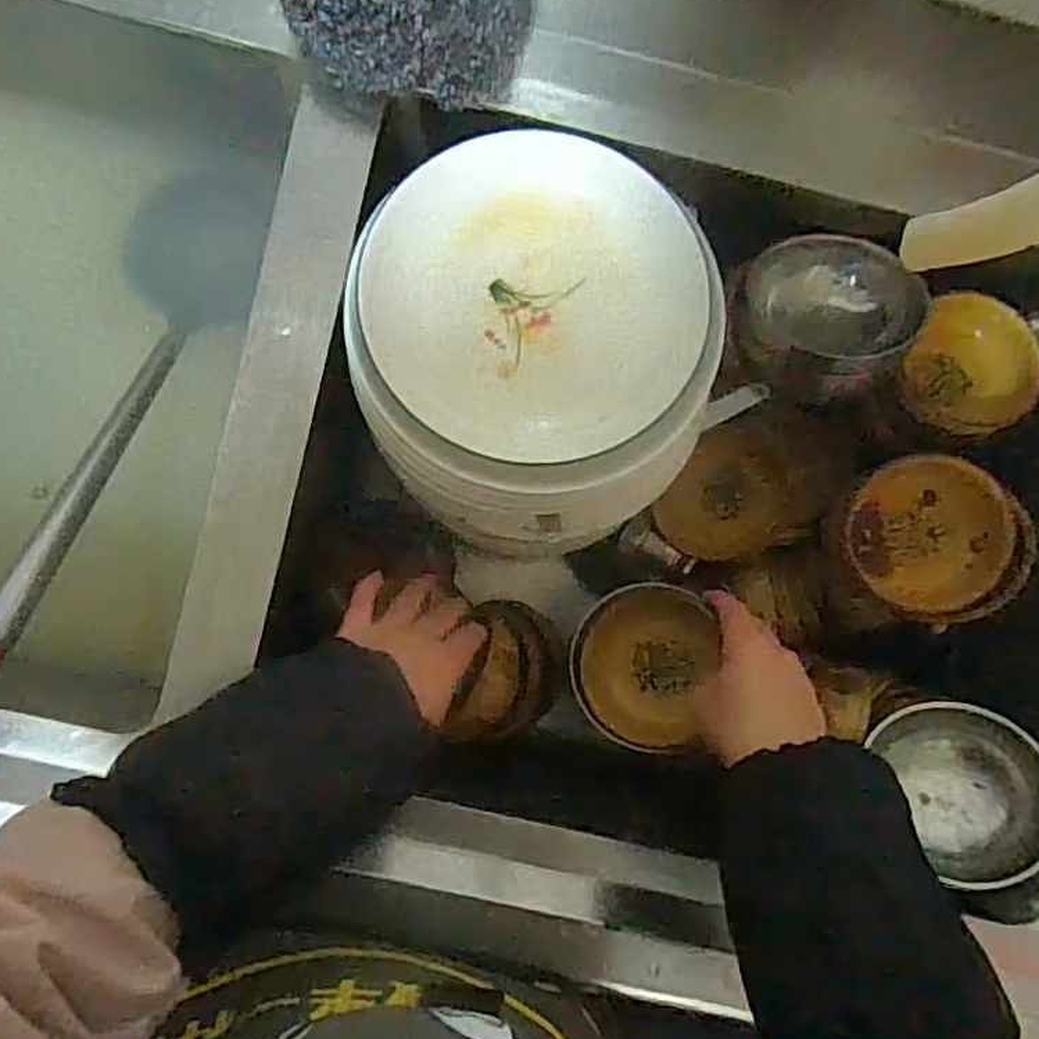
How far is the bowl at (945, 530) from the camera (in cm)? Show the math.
Edges: (830, 540), (1034, 540)
Actual size ≈ 14.0 cm
Apparent size = 1034 − 830 = 204 px
Focal length ≈ 790 px
Depth = focal length × actual size ÷ apparent size = 790 × 14.0 ÷ 204 = 54.2 cm
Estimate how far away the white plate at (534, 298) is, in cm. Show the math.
Edges: (350, 304), (721, 304)
Actual size ≈ 22.6 cm
Apparent size = 721 − 350 = 371 px
Depth = focal length × actual size ÷ apparent size = 790 × 22.6 ÷ 371 = 48.1 cm
